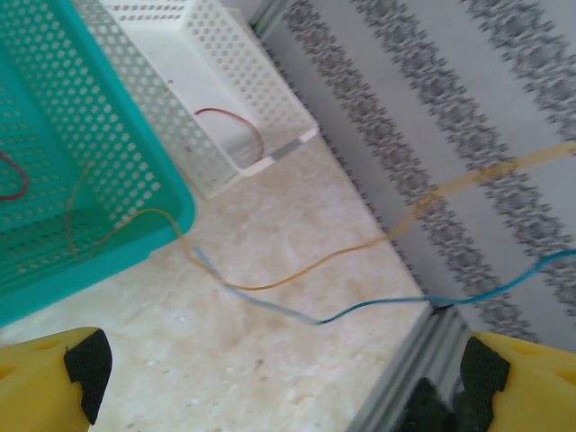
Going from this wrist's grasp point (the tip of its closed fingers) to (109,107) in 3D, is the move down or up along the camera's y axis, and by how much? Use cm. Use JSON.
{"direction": "up", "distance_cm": 13.4}

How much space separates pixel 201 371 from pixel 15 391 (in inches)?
12.18

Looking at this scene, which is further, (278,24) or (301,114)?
(278,24)

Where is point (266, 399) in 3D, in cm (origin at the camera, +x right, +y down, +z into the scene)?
(-1.6, 19.3, 37.7)

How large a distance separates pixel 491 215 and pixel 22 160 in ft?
2.25

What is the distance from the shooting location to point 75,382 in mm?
81

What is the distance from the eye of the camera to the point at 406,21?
620mm

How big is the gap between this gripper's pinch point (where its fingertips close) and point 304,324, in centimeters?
37.8

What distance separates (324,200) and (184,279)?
30.4cm

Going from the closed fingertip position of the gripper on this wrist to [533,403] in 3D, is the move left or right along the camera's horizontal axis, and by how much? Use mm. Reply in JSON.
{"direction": "right", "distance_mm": 49}

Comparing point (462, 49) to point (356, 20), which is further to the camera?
point (356, 20)

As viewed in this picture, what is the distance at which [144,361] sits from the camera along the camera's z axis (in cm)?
32.1

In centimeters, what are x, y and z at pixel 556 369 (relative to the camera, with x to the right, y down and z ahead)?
(5.5, 3.0, 7.1)

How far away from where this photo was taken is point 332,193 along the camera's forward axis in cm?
63.6

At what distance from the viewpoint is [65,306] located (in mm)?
302

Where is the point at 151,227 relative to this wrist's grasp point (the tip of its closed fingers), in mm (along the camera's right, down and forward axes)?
(-115, -27, 216)

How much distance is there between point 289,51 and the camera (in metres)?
0.78

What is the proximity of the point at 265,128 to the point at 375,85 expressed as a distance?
0.26m

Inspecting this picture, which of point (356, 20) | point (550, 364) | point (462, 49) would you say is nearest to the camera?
point (550, 364)

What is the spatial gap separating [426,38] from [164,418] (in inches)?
26.52

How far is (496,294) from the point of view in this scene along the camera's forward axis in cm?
65.7

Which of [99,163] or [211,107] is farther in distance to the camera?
[211,107]

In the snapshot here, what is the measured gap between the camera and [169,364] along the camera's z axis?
0.33 meters

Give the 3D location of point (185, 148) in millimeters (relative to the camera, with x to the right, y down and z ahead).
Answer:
(-113, -83, 417)

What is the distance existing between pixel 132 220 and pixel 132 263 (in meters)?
0.09

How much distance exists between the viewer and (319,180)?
0.63 metres

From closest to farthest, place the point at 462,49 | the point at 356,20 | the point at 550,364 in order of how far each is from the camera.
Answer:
1. the point at 550,364
2. the point at 462,49
3. the point at 356,20
